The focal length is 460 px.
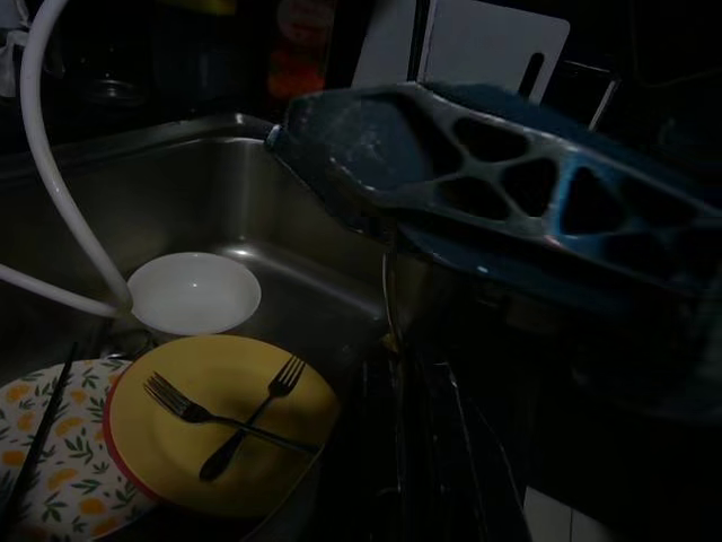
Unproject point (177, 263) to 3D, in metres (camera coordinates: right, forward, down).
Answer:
(-0.223, 0.537, -0.013)

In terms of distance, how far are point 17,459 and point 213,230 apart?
0.327m

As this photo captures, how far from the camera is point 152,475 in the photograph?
348 mm

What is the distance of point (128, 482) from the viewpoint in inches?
13.80

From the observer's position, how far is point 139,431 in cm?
37.3

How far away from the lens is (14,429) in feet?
1.198

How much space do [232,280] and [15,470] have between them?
279 mm

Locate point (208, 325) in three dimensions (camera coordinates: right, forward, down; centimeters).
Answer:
(-17.8, 51.4, 5.8)

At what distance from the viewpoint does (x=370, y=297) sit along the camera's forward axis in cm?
61.8

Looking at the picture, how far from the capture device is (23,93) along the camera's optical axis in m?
0.286

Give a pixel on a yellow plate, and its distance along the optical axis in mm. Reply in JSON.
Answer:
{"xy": [226, 429], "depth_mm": 409}

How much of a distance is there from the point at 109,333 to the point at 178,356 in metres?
0.104

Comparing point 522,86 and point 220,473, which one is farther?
point 522,86

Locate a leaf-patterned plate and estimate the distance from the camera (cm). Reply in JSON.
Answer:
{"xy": [51, 457], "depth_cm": 35.5}

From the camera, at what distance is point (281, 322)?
0.565 metres

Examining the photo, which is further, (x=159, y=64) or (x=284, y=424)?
(x=159, y=64)

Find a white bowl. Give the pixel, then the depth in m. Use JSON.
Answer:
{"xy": [193, 291], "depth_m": 0.528}

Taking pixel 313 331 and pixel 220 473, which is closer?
pixel 220 473

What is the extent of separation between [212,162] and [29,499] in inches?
15.15

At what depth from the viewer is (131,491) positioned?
1.134 feet
